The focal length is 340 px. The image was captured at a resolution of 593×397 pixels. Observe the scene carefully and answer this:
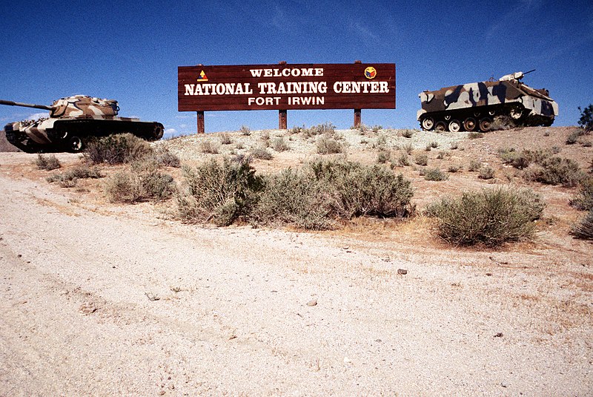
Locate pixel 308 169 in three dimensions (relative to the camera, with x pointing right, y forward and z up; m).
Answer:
(0.30, 8.23, 0.70)

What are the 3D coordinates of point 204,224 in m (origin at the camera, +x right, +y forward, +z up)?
(-1.74, 6.38, -0.49)

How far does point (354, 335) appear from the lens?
2.52 m

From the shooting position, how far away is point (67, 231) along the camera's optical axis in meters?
5.41

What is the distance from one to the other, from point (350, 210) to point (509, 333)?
13.8 ft

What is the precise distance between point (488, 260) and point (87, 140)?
18972mm

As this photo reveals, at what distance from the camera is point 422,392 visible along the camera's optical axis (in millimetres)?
1918

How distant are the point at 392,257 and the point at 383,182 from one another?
2.65 meters

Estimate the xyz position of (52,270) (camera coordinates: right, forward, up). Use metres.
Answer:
(-2.67, 3.71, -0.79)

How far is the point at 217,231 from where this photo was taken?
5.89 m

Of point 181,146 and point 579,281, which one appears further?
point 181,146

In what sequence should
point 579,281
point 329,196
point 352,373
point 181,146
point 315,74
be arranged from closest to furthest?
point 352,373, point 579,281, point 329,196, point 181,146, point 315,74

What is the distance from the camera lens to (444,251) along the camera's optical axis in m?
4.77

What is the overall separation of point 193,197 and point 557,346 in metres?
6.20

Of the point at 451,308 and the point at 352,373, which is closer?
the point at 352,373

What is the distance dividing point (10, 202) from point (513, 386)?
9.50 metres

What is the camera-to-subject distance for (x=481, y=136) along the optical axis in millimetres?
16891

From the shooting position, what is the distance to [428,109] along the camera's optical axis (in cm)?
2206

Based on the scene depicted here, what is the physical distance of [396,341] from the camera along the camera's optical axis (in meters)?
2.43

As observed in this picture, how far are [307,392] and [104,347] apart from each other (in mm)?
1421

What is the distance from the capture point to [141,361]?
7.09 feet

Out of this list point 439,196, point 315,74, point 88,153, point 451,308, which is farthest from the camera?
point 315,74

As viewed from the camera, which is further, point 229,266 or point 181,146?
point 181,146
